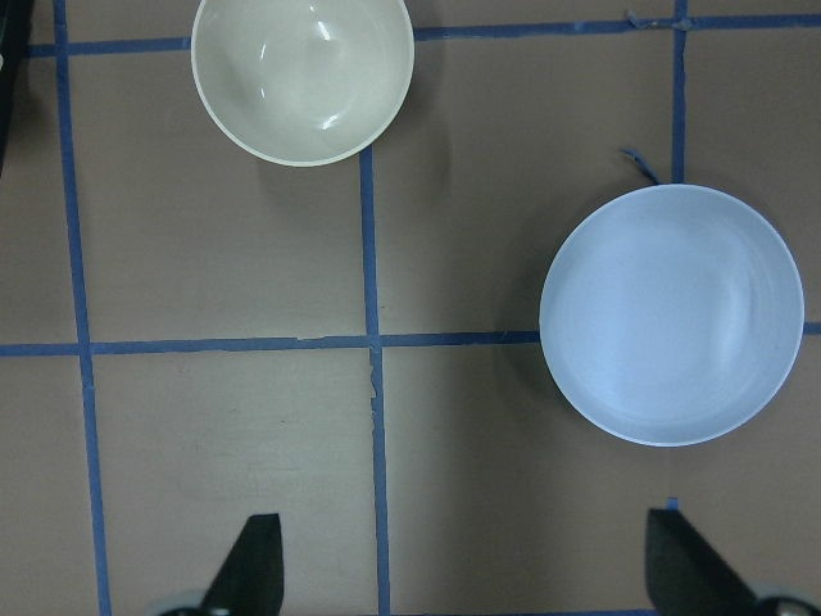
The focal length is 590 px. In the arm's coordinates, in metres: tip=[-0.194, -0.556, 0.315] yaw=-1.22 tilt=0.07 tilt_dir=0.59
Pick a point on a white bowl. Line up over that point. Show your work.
White bowl: pixel (303, 80)
Spot straight below the gripper: (439, 363)
Gap right in the image ≈ -0.101 m
Gap up in the image ≈ 0.224 m
Image right, in the arm's axes = (cos(yaw), sin(yaw)) = (cos(-1.22), sin(-1.22)) = (0.344, -0.939)
Image up, in the arm's axes = (-sin(yaw), cos(yaw)) = (0.939, 0.344)
Move = gap right × image right + gap up × image up = -0.101 × (0.344, -0.939) + 0.224 × (0.939, 0.344) = (0.176, 0.172) m
New position = tip + move = (-0.194, -0.556) + (0.176, 0.172) = (-0.018, -0.384) m
Distance to move = √(0.176² + 0.172²) = 0.246 m
Lined up before the move (within 0.02 m)? 0.246 ≥ 0.02, so no
